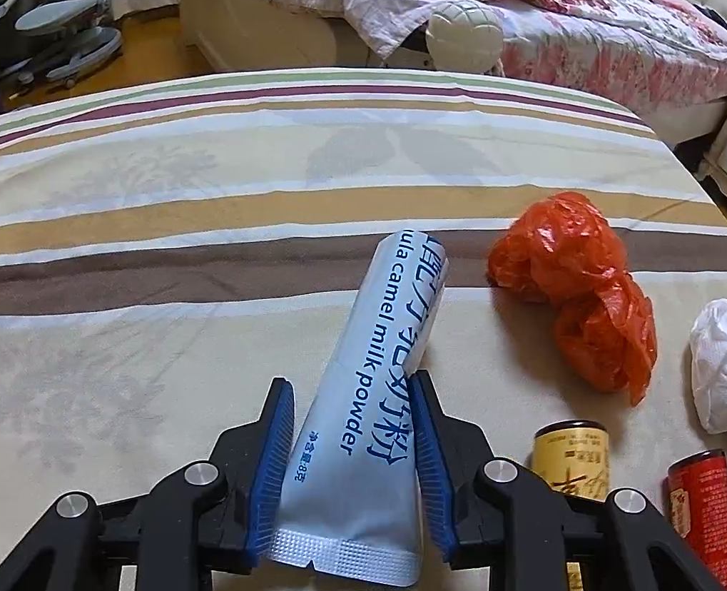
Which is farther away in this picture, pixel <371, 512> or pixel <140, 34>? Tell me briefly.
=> Pixel <140, 34>.
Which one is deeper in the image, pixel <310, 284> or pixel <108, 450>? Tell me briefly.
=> I think pixel <310, 284>.
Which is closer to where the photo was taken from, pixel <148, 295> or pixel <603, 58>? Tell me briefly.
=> It's pixel <148, 295>.
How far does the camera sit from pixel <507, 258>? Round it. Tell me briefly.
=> Approximately 15cm.
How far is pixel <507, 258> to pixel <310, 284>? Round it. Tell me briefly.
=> 7cm
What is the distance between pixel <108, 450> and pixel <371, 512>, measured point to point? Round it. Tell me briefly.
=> About 8cm.
